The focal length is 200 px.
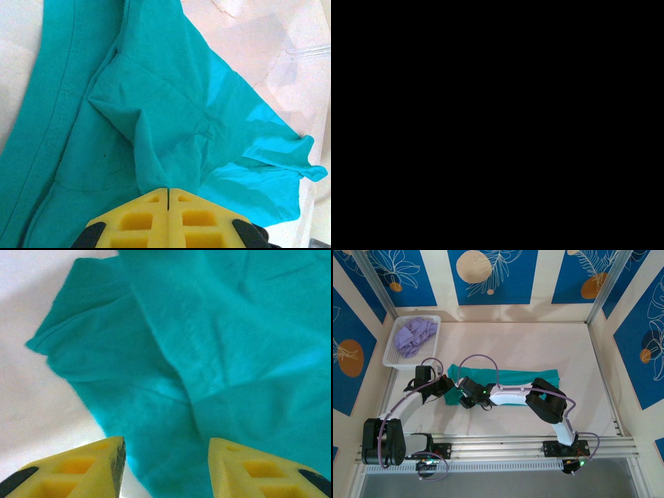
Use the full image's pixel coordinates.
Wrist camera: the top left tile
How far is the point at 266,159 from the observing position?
0.31 m

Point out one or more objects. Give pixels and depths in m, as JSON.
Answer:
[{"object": "teal-green cotton t-shirt", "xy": [170, 114], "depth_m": 0.167}]

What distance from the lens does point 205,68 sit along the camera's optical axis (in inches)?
7.44

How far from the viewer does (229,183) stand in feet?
0.84

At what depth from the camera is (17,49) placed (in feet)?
0.36

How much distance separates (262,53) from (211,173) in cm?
21.1

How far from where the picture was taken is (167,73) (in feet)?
0.52

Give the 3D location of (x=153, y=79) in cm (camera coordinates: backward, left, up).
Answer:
(-15.2, 0.9, 3.3)

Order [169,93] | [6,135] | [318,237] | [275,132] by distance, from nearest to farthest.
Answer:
[6,135], [169,93], [275,132], [318,237]

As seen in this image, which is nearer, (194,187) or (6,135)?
(6,135)

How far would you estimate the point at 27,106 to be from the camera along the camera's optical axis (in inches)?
4.42

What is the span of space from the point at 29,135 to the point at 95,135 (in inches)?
1.48

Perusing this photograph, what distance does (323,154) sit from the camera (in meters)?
0.69

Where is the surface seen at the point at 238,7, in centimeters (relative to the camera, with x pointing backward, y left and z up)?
(-25.8, -9.3, 14.8)

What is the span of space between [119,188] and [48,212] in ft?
0.15

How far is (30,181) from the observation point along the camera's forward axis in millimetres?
113

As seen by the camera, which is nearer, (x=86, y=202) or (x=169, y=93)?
(x=86, y=202)

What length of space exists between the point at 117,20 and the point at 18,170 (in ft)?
0.38
